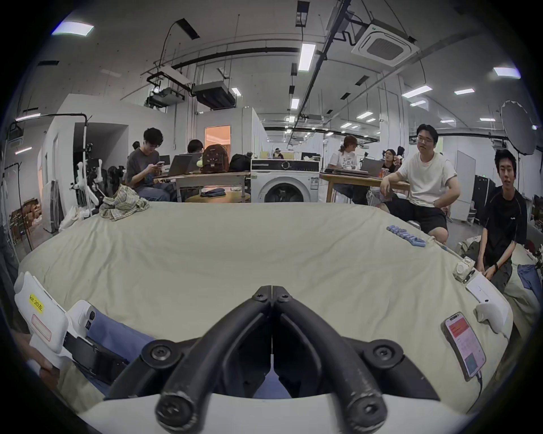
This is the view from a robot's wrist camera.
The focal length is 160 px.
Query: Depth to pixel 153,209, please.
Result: 0.813 metres.
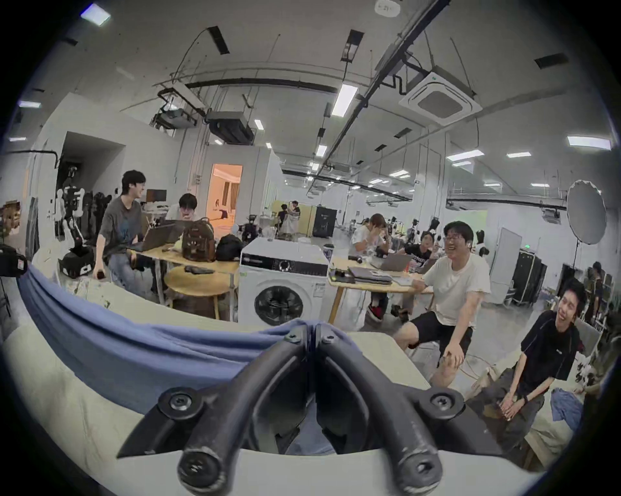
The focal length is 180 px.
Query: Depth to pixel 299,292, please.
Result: 1.204 metres.
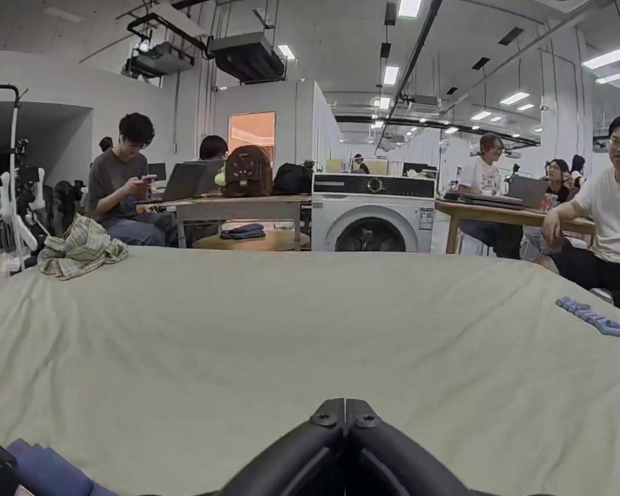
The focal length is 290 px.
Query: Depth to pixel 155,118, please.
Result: 5.144 metres.
